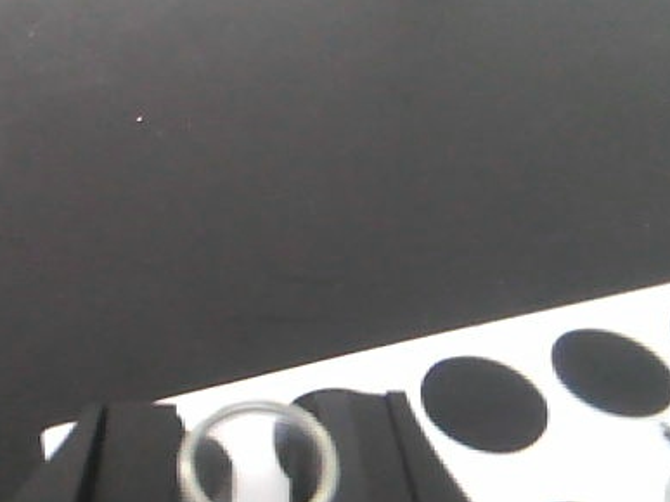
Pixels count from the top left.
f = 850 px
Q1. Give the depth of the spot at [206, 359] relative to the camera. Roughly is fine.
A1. Estimated at 30 centimetres.

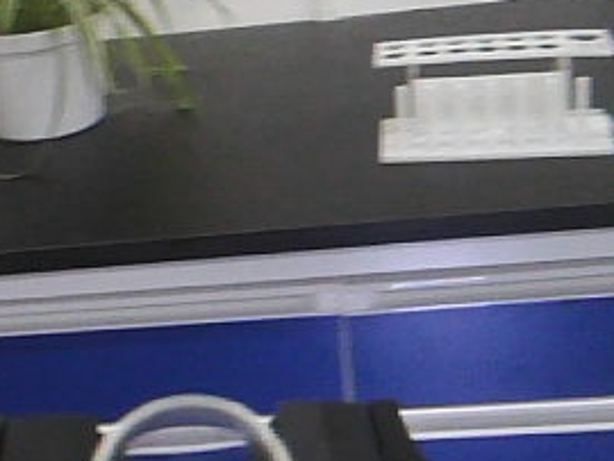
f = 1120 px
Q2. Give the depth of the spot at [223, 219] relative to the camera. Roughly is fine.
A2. Estimated at 102 centimetres.

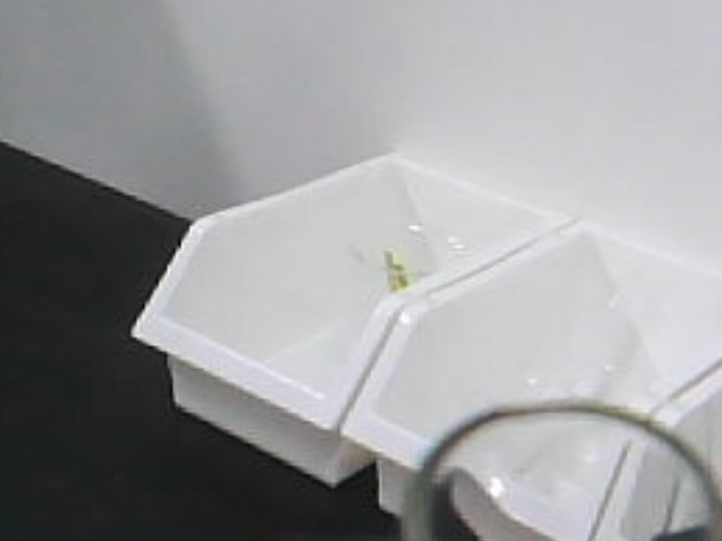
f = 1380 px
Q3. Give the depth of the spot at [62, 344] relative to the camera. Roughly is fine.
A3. Estimated at 95 centimetres.

